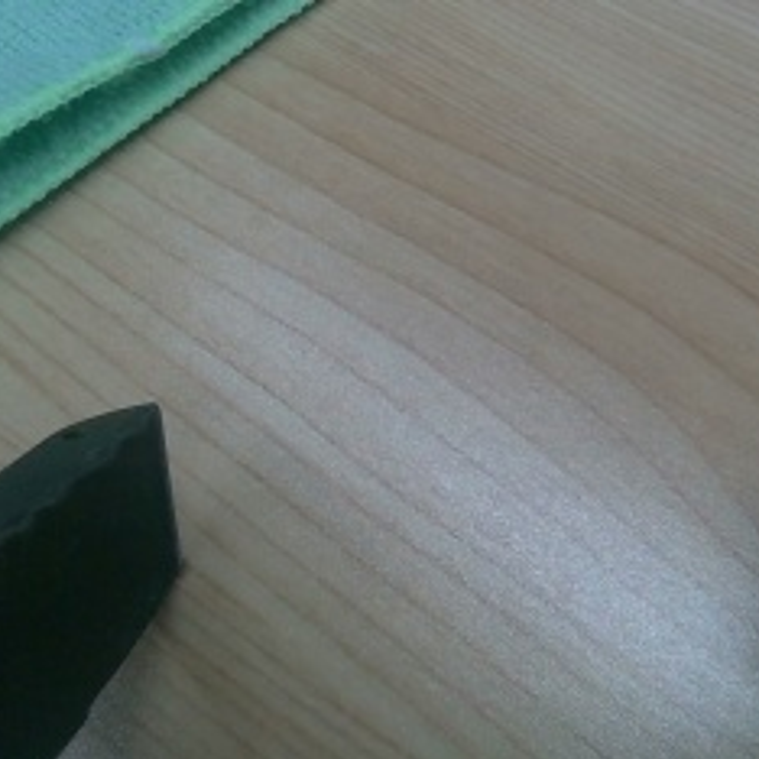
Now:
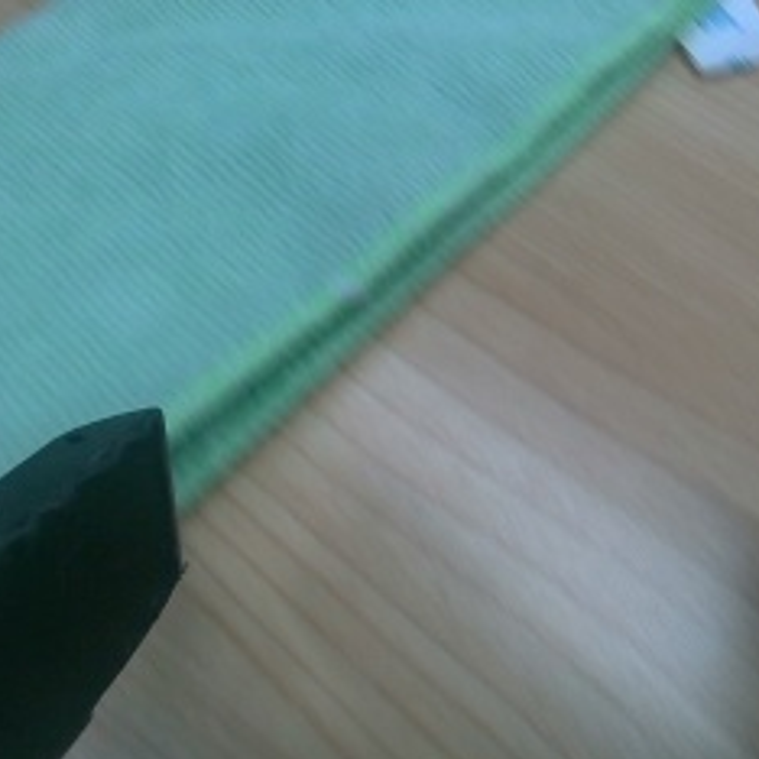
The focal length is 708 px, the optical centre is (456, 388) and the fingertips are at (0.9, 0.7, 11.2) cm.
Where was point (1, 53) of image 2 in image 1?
out of view
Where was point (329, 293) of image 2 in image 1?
[124, 52]
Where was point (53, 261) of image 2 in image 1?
out of view
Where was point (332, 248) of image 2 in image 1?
[131, 16]
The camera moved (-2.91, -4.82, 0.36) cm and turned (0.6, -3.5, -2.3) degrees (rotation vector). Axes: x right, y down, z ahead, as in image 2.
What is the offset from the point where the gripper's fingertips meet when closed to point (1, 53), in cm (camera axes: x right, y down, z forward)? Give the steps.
Same point in image 1: out of view, so can't triangulate
Estimated depth ~ 17.2 cm
Right of the camera ~ -11.2 cm
Down from the camera ~ -8.2 cm
From the fingertips = (right, down, depth) - fingertips = (-11.2, -8.2, 17.2) - (0.9, 0.7, 11.2) = (-12.1, -8.9, 6.0) cm
Between the fingers? no
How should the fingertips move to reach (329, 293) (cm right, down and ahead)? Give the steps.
Same point in image 1: (124, 52)
Lens distortion: small
With the camera's turn undone = (124, 52) rotated by (-0.6, 3.5, 2.3) degrees = (190, 58)
Shift in y = 58 - 293 = -235 px
Pixels from centre = 58 - 388 = -330 px
Depth = (focal length * move down - pixels from centre * move ahead) / shift = (708 * (-4.82) - (-330) * 0.36) / (-235) = (-3412.56 - (-118.8)) / (-235) = -3293.76 / (-235) = 14.0 cm
Right of the camera = (x - centre x) * depth / focal length = (329 - 456) * 14.0 / 708 = -2.5 cm
Down from the camera = (y - centre y) * depth / focal length = (293 - 388) * 14.0 / 708 = -1.9 cm
From the fingertips = (right, down, depth) - fingertips = (-2.5, -1.9, 14.0) - (0.9, 0.7, 11.2) = (-3.4, -2.6, 2.8) cm
Between the fingers? no
